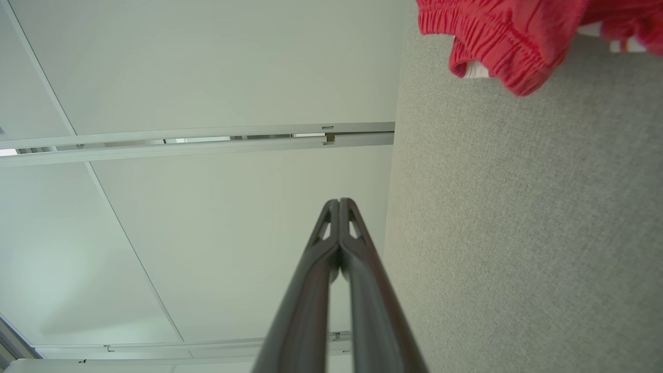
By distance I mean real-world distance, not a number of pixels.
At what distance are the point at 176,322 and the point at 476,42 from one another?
1.462 metres

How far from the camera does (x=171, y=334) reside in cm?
117.9

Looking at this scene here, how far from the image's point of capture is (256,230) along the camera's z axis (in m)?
0.931

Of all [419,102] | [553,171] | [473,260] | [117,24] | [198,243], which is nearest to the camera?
[553,171]

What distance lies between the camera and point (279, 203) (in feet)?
2.912

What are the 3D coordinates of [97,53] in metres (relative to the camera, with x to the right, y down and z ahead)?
(-0.618, -0.348, 0.640)

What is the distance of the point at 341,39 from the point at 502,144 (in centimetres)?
59.3

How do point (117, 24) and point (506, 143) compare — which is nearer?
point (506, 143)

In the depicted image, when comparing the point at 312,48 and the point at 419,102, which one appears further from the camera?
the point at 312,48

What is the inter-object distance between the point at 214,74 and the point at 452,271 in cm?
72.5

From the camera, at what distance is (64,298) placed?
3.381ft

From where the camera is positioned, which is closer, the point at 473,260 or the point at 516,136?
the point at 516,136

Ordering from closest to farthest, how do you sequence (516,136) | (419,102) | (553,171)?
1. (553,171)
2. (516,136)
3. (419,102)

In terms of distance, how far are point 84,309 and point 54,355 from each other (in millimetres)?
530

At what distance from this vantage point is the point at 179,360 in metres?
1.285

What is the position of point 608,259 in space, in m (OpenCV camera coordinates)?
(0.142, 0.038, 0.126)

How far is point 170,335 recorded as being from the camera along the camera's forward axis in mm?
1186

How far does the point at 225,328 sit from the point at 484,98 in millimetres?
1382

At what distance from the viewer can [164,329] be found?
1.161 metres

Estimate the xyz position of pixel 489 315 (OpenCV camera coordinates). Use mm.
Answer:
(133, 110, 215)

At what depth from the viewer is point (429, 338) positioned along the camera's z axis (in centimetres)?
33.3

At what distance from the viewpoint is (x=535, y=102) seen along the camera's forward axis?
0.159 metres

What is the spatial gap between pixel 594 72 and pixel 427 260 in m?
0.253
